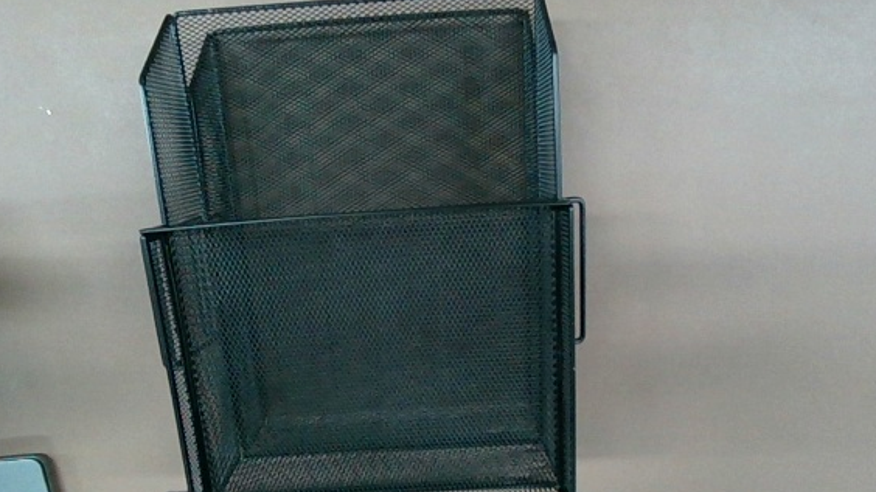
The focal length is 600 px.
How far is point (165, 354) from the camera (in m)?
0.38
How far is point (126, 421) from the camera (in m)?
0.54
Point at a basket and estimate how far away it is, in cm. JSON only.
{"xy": [371, 363], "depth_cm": 51.4}
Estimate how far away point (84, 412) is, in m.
0.53
